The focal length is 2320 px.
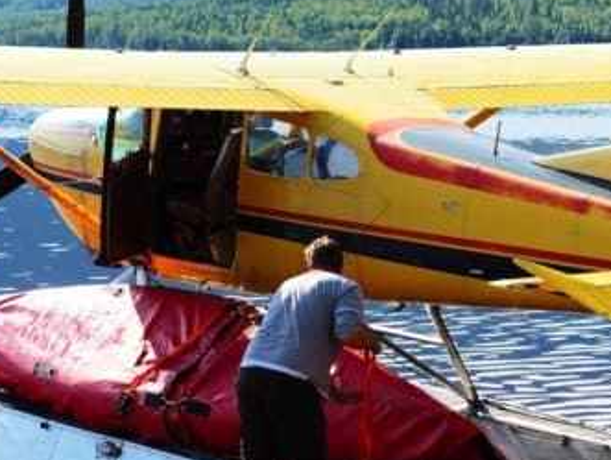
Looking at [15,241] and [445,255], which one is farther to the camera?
[15,241]

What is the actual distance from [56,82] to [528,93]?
3.33 metres

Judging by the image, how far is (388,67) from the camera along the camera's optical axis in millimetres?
14846

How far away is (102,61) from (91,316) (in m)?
1.47

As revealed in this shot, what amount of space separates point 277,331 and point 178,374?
88.8 inches

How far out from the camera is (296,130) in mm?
12682

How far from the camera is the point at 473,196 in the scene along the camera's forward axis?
1181 centimetres

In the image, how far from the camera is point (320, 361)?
34.4ft

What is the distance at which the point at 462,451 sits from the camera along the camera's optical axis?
12.3 m

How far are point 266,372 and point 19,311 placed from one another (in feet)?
12.2

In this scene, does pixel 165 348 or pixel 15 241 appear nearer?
pixel 165 348

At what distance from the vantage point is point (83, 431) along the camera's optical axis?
12.9 metres

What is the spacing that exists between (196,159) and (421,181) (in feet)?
6.18

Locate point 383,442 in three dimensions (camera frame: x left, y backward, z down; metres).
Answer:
(-0.41, -12.13, 1.11)

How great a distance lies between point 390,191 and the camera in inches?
479

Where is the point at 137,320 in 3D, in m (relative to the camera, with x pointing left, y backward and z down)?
(0.95, -13.24, 0.51)

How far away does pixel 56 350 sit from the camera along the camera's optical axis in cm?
1343

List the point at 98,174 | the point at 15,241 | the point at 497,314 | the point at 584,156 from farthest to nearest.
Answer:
the point at 15,241 > the point at 497,314 > the point at 98,174 > the point at 584,156

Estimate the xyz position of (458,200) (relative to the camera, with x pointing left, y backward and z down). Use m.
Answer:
(-0.78, -11.87, -0.15)

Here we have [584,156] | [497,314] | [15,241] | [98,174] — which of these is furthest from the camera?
[15,241]

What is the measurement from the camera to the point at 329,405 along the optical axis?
40.5ft

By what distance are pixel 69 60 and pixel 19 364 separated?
180 cm

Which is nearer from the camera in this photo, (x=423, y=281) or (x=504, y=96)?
(x=423, y=281)
